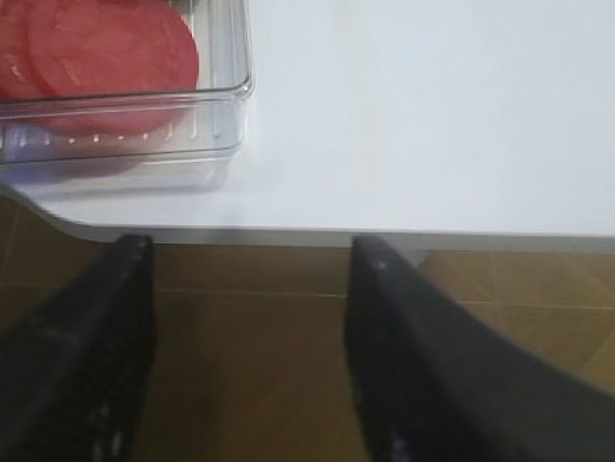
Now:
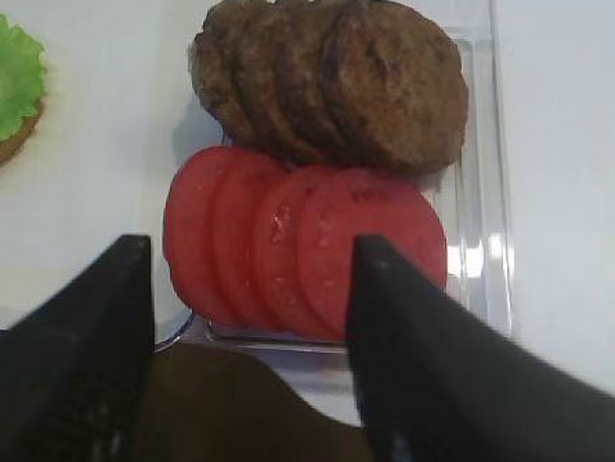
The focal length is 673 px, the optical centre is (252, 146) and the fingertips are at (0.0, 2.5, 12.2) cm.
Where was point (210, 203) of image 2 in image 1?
out of view
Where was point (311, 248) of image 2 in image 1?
[46, 31]
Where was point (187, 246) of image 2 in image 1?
out of view
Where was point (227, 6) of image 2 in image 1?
out of view
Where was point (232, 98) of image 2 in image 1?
out of view
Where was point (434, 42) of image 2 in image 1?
out of view
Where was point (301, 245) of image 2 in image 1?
[35, 28]
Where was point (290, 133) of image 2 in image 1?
out of view
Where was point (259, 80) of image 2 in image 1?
out of view
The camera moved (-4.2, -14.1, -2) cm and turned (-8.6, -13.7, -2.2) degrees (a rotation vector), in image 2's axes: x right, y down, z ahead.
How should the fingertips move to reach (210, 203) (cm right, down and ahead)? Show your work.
In image 1: out of view, so can't triangulate
Estimated depth ≈ 30.1 cm
Right of the camera = (x − centre x) × depth / focal length = (210 − 252) × 30.1 / 673 = -1.9 cm
Down from the camera = (y − centre y) × depth / focal length = (203 − 146) × 30.1 / 673 = 2.5 cm
From the fingertips = (right, down, depth) − fingertips = (-1.9, 2.5, 30.1) − (0.0, 2.5, 12.2) = (-1.9, 0.0, 17.9) cm
Between the fingers? no
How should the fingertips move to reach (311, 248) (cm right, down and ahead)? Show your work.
In image 1: (46, 31)
Lens distortion: small
Without the rotation = (46, 31) rotated by (8.6, 13.7, 2.2) degrees = (215, -74)
Shift in y = -74 − 248 = -322 px
Pixels from centre = -74 − 146 = -220 px
Depth = (focal length × move down − pixels from centre × move ahead) / shift = (673 × (-14.1) − (-220) × (-2)) / (-322) = (-9489.3 − 440) / (-322) = -9929.3 / (-322) = 30.8 cm
Right of the camera = (x − centre x) × depth / focal length = (311 − 252) × 30.8 / 673 = 2.7 cm
Down from the camera = (y − centre y) × depth / focal length = (248 − 146) × 30.8 / 673 = 4.7 cm
From the fingertips = (right, down, depth) − fingertips = (2.7, 4.7, 30.8) − (0.0, 2.5, 12.2) = (2.7, 2.2, 18.6) cm
Between the fingers? no
